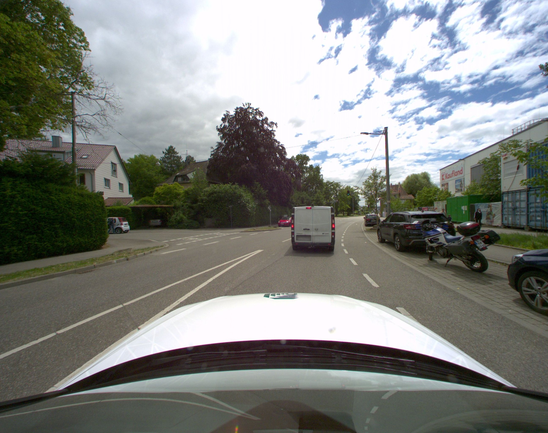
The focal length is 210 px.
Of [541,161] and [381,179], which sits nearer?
[541,161]

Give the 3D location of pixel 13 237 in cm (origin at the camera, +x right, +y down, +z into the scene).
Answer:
(-1018, 85, 789)

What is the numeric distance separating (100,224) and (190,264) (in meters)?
7.69

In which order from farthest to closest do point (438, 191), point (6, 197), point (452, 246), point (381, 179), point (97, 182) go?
1. point (438, 191)
2. point (97, 182)
3. point (381, 179)
4. point (6, 197)
5. point (452, 246)

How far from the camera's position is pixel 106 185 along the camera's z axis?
92.5 feet

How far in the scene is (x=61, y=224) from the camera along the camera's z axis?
929 centimetres

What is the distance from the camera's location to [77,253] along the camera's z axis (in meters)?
9.71

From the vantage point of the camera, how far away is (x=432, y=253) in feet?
23.6

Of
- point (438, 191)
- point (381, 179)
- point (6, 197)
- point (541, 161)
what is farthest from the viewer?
point (438, 191)

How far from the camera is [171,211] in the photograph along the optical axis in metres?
30.3

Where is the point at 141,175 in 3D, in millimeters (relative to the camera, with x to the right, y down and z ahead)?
(-32130, -9313, 48279)

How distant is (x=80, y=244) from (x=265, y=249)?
898 cm

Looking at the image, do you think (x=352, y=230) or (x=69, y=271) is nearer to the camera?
(x=69, y=271)

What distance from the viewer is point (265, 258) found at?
24.1 feet

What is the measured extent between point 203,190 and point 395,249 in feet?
77.4

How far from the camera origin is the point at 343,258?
287 inches

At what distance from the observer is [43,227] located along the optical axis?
8.69 metres

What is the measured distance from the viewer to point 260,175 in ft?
104

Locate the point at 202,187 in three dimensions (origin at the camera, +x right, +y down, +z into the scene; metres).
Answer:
(-10.06, -3.62, 27.41)

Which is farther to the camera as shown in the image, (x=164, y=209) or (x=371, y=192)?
(x=164, y=209)

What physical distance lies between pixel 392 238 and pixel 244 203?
20292 millimetres

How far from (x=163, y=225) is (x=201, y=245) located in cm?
1667

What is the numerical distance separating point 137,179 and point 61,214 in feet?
155
